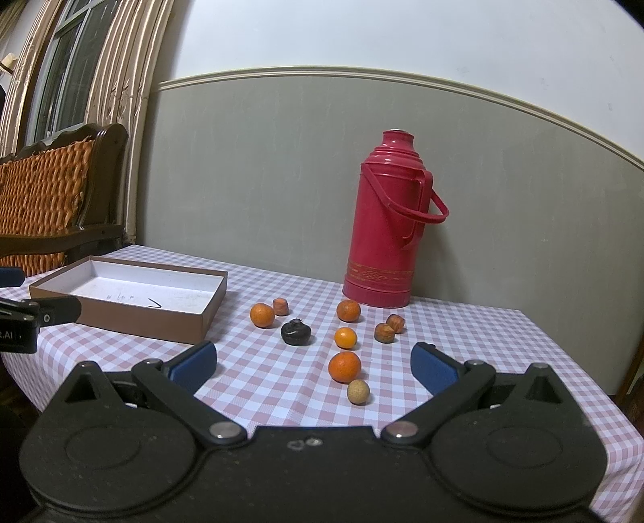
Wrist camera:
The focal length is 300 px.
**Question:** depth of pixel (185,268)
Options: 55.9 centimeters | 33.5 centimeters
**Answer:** 55.9 centimeters

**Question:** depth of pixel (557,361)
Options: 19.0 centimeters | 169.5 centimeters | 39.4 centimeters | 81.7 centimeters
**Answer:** 39.4 centimeters

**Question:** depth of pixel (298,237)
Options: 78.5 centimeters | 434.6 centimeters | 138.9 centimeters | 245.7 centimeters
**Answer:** 78.5 centimeters

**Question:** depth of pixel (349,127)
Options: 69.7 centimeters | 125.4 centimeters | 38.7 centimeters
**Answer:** 69.7 centimeters

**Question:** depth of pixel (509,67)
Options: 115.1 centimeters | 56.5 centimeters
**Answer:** 56.5 centimeters

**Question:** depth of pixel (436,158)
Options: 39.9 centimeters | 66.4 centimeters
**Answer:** 66.4 centimeters

